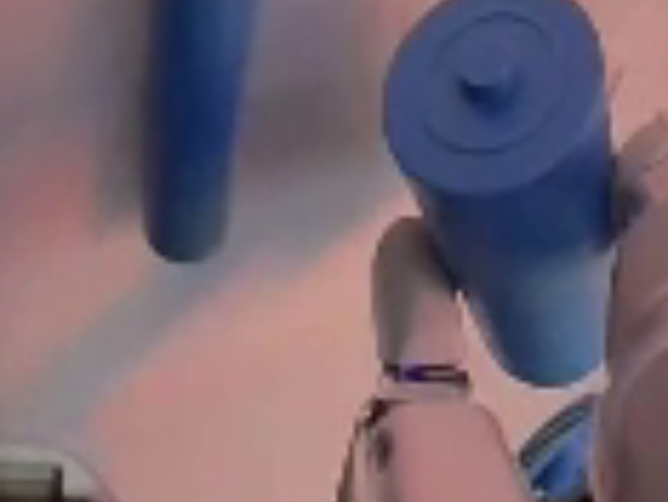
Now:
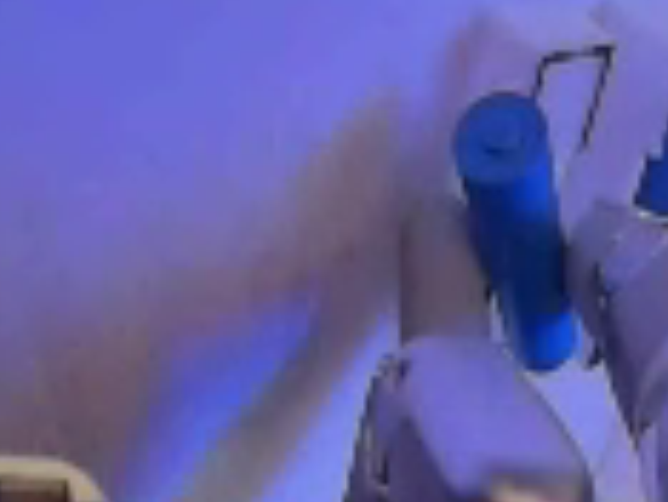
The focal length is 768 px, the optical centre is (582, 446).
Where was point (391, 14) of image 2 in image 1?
out of view
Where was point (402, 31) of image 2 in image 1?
out of view
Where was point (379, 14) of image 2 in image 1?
out of view
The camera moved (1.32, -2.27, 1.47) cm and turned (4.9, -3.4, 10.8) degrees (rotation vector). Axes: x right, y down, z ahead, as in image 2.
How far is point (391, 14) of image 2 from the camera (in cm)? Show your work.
In image 1: out of view, so can't triangulate
Depth ≈ 10.1 cm
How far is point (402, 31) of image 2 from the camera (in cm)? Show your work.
In image 1: out of view, so can't triangulate
Depth ≈ 10.5 cm
